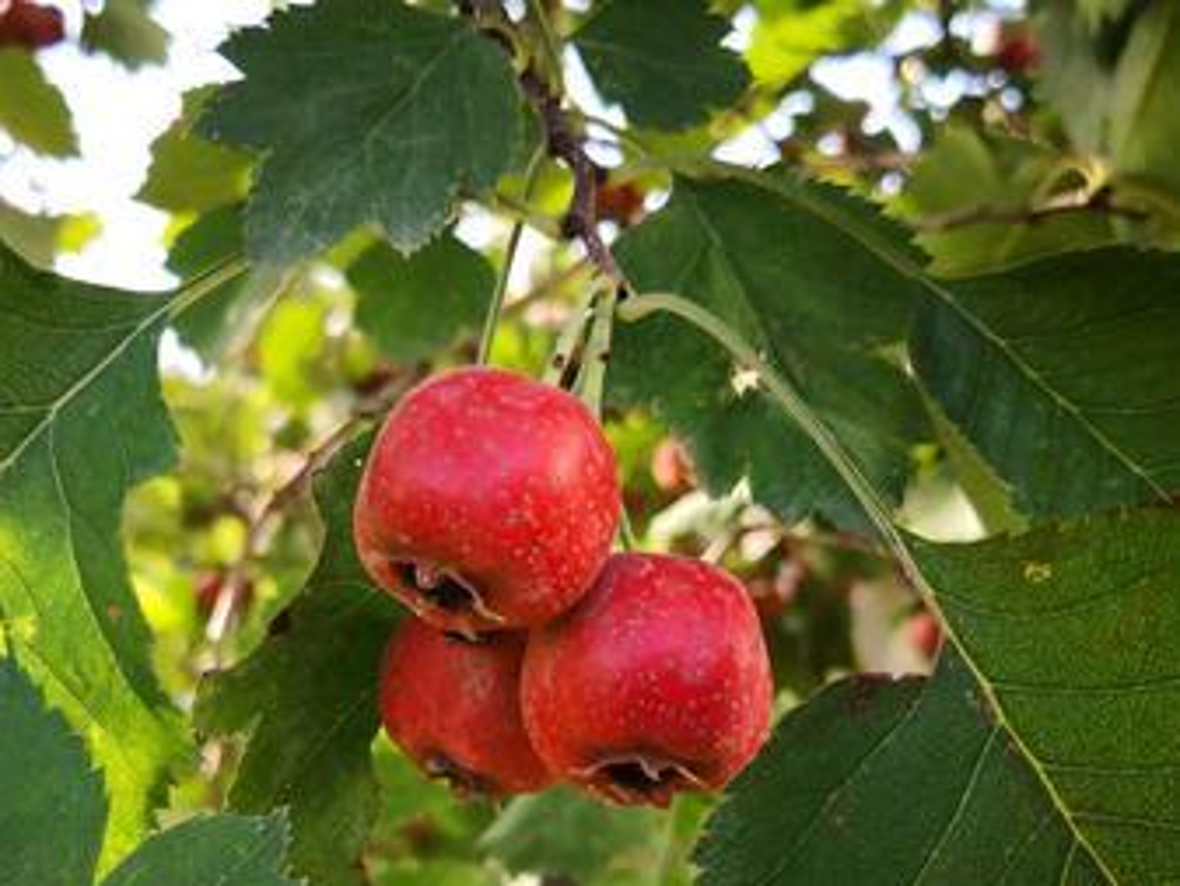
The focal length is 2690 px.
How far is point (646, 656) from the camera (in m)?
0.22
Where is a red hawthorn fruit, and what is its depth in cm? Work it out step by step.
Position in the image: (488, 502)
Endpoints: (400, 600), (575, 400)
Apparent span = sqrt((575 - 400)^2 + (600 - 400)^2) = 266 px
Actual span ≈ 2.1 cm
Depth = focal length * actual span / apparent span = 2690 * 2.1 / 266 = 21.2 cm
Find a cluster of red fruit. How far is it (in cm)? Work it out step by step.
Position in the image: (547, 607)
Endpoints: (393, 411), (695, 789)
Apparent span = sqrt((695 - 393)^2 + (789 - 411)^2) = 484 px
Actual span ≈ 3.9 cm
Depth = focal length * actual span / apparent span = 2690 * 3.9 / 484 = 21.7 cm
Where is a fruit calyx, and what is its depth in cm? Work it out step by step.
Position in the image: (639, 779)
Endpoints: (575, 779), (709, 786)
Apparent span = sqrt((709 - 575)^2 + (786 - 779)^2) = 134 px
Actual span ≈ 1.1 cm
Depth = focal length * actual span / apparent span = 2690 * 1.1 / 134 = 22.1 cm
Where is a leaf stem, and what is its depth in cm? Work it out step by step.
Position in the image: (793, 411)
Endpoints: (667, 292), (936, 604)
Apparent span = sqrt((936 - 667)^2 + (604 - 292)^2) = 412 px
Actual span ≈ 3.7 cm
Depth = focal length * actual span / apparent span = 2690 * 3.7 / 412 = 24.2 cm
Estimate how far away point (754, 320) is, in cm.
27.6
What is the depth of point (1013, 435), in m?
0.27
